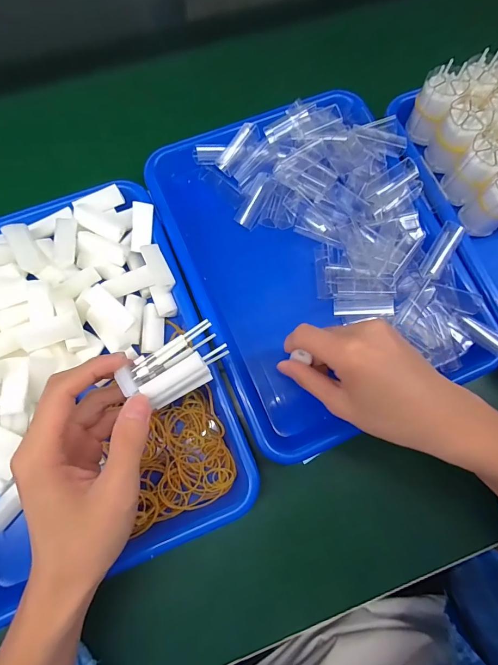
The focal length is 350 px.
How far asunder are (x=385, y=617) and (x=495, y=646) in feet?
0.450

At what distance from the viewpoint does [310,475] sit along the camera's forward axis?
0.344 m

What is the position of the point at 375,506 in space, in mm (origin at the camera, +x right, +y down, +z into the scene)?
(120, 166, 324)

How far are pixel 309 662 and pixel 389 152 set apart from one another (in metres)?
0.537

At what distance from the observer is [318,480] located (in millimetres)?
342

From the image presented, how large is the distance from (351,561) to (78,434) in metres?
0.263

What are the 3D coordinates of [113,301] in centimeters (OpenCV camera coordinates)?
(-11.9, -2.7, 31.4)

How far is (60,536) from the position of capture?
0.669 ft

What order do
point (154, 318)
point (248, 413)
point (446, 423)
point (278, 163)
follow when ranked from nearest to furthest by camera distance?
point (446, 423), point (248, 413), point (154, 318), point (278, 163)

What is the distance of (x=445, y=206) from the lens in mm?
339

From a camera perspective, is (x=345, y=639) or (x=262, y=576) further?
(x=345, y=639)

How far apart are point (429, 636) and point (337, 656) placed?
4.03 inches

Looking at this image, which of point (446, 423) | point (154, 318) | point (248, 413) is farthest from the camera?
point (154, 318)

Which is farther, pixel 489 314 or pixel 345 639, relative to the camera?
pixel 345 639

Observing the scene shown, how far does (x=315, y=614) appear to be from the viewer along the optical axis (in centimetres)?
29.4

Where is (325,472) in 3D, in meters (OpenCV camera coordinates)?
(0.076, 0.141, 0.344)

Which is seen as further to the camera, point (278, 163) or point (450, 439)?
point (278, 163)

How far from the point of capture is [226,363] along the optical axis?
30.7 centimetres

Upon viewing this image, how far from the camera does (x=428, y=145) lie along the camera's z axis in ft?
1.253

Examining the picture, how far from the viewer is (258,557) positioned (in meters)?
0.311

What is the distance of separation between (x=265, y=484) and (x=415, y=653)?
0.779 ft

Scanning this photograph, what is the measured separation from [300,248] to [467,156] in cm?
17.3

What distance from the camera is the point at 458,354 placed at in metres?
0.321
